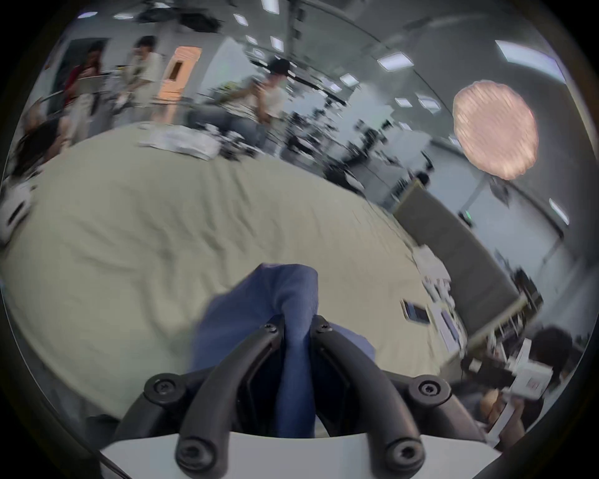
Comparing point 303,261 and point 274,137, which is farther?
point 274,137

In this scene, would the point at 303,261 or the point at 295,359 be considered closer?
the point at 295,359

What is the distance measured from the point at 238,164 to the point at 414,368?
3.029 feet

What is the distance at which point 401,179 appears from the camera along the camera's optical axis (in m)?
2.59

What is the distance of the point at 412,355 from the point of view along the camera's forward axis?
0.33 m

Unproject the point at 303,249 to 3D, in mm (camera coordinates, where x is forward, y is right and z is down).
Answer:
(452, 8, 25)

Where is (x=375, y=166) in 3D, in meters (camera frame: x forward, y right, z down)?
(3.440, 1.662, -1.614)

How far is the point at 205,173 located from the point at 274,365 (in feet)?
1.97

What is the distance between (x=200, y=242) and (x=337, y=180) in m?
2.69

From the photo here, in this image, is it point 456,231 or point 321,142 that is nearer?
point 456,231

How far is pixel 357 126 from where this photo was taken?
16.180 feet

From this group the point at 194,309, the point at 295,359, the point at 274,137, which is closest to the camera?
the point at 295,359

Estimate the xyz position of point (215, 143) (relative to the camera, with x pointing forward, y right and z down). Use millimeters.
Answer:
(637, -364, -416)

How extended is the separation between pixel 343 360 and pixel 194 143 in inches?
31.10

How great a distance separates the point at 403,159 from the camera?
2623 millimetres

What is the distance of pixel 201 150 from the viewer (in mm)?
564

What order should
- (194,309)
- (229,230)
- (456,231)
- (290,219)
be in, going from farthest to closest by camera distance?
(456,231)
(290,219)
(229,230)
(194,309)

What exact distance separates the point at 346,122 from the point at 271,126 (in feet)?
16.26

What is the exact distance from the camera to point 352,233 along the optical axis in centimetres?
67.8

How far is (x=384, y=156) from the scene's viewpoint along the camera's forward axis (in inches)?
96.11

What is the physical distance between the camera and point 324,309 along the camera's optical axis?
33.7 cm

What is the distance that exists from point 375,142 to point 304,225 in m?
2.60

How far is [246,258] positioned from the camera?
1.120 feet
